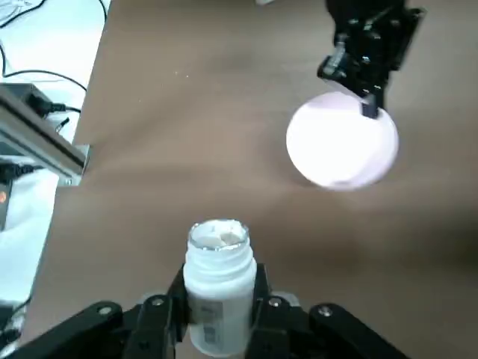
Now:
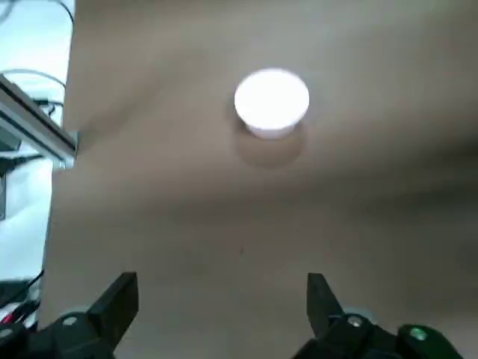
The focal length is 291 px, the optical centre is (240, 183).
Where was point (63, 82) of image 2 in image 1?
[85, 87]
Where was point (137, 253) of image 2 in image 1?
[128, 297]
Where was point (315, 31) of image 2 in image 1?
hidden
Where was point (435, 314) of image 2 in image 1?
out of view
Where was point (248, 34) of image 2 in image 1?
[287, 58]
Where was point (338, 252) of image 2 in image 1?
hidden
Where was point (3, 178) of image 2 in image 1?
[8, 184]
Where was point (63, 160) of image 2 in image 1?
[70, 176]
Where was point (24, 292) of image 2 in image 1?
[6, 320]
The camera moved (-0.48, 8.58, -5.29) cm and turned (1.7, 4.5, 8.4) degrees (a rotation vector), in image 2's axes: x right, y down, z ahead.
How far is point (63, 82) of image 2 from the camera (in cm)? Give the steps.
In image 1: (85, 87)
Lens distortion: small
Corrected for the turn = (85, 87) rotated by (-1.7, -4.5, -8.4) degrees = (43, 118)
Shift in y = 118 − 82 = 36 px
Pixels from centre = 118 − 183 = -65 px
Depth = (focal length × move down − pixels from centre × move ahead) / shift = (291 × 8.58 − (-65) × (-5.29)) / 36 = (2496.78 − 343.85) / 36 = 2152.93 / 36 = 59.8 cm
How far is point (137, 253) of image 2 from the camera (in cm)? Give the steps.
In image 1: (128, 297)
Lens distortion: small
Corrected for the turn = (128, 297) rotated by (-1.7, -4.5, -8.4) degrees = (119, 329)
Shift in y = 329 − 253 = 76 px
Pixels from centre = 329 − 183 = 146 px
Depth = (focal length × move down − pixels from centre × move ahead) / shift = (291 × 8.58 − 146 × (-5.29)) / 76 = (2496.78 − (-772.34)) / 76 = 3269.12 / 76 = 43.0 cm
